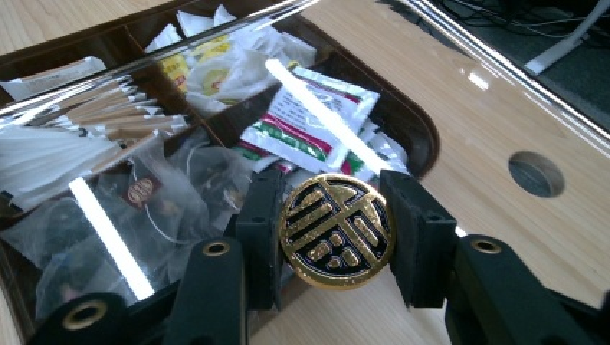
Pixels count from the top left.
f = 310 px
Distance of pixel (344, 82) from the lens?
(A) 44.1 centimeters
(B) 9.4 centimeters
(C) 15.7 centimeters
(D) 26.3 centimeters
(D)
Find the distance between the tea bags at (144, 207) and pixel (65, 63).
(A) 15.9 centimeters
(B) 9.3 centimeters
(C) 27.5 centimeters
(A)
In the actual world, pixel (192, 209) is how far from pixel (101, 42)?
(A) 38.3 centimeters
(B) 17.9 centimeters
(B)
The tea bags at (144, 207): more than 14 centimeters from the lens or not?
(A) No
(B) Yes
(B)
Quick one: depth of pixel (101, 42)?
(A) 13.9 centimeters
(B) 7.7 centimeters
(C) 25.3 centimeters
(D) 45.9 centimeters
(C)
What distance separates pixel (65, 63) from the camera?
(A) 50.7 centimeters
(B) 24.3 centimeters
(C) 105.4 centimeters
(B)
